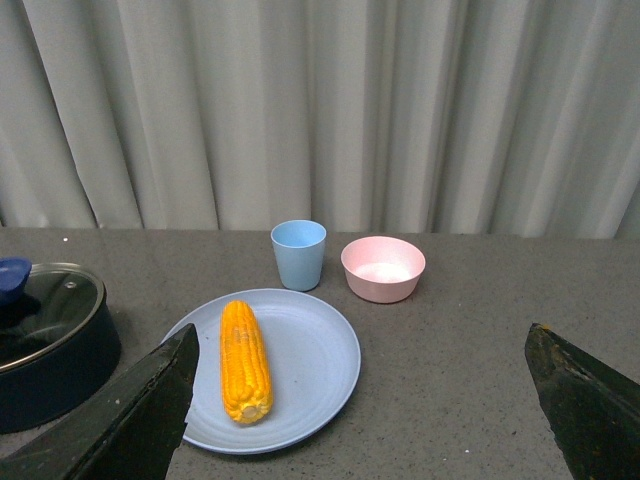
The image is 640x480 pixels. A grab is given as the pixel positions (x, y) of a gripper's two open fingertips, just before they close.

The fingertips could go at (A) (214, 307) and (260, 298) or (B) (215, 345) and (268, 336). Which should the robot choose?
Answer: B

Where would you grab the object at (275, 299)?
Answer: [[212, 363], [275, 356]]

